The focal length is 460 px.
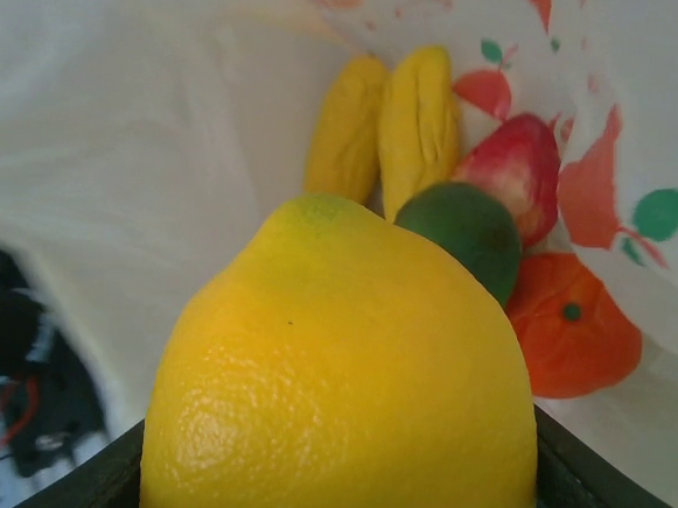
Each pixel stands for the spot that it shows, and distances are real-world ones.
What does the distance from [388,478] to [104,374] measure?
0.325 metres

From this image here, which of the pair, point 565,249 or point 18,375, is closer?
point 565,249

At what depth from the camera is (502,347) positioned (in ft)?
0.260

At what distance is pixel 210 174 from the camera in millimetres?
360

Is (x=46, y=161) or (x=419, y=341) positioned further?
(x=46, y=161)

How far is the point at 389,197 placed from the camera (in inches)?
10.17

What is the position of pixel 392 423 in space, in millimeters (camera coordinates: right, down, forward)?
(8, 24, 66)

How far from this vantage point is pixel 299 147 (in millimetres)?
344

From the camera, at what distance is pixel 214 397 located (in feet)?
0.221

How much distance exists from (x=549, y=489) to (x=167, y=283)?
1.024 ft

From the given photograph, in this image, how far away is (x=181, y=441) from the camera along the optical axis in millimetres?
67

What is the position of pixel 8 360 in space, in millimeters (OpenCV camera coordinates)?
(-230, 74, 321)

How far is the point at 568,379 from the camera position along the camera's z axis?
0.661 ft

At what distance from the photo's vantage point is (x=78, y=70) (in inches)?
17.44

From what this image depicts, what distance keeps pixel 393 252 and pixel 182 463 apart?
0.154ft

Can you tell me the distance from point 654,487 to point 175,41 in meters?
0.475

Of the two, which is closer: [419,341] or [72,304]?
[419,341]
